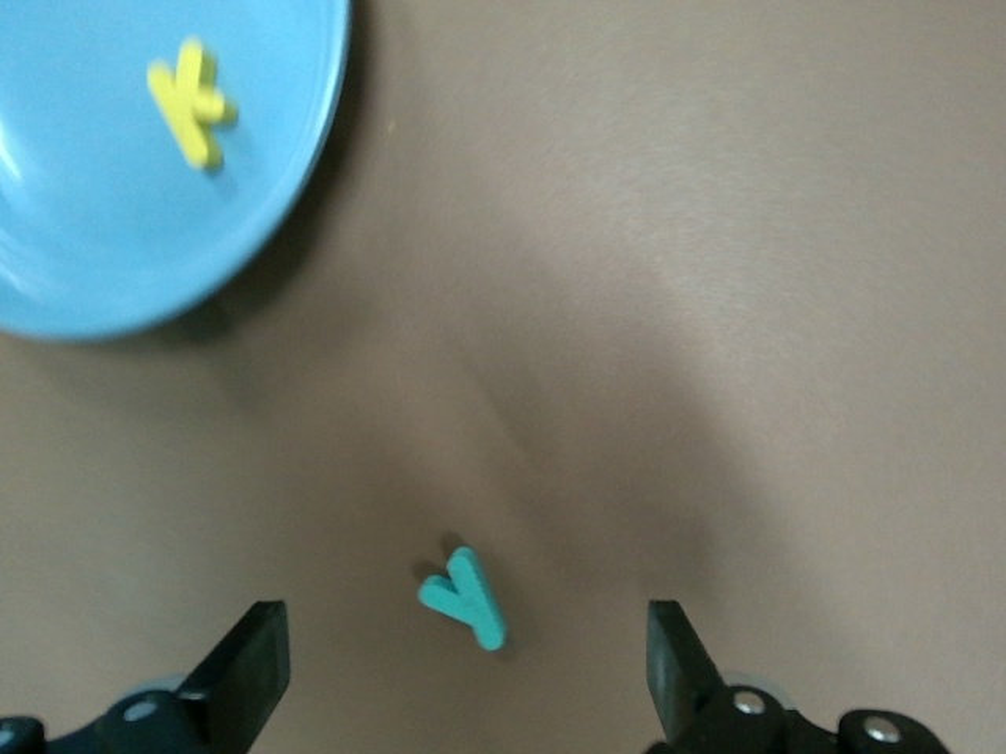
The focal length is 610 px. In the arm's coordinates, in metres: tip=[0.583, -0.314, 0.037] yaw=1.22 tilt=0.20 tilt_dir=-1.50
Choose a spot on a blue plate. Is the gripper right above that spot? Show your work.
Blue plate: pixel (120, 234)
Going straight down, the gripper lands at: (501, 545)
Offset right in the picture ≈ -0.127 m
Offset up in the picture ≈ 0.107 m
Picture right, in the arm's axes = (cos(yaw), sin(yaw)) = (cos(1.22), sin(1.22)) = (0.344, 0.939)
Picture up, in the arm's axes = (-sin(yaw), cos(yaw)) = (-0.939, 0.344)
Move = offset right · picture right + offset up · picture up = -0.127 · (0.344, 0.939) + 0.107 · (-0.939, 0.344) = (-0.144, -0.082) m
Target = tip + move = (0.583, -0.314) + (-0.144, -0.082) = (0.439, -0.396) m
Length of the move = √((-0.144)² + (-0.082)²) = 0.166 m
Lined up (within 0.02 m)? 0.166 ≥ 0.02, so no
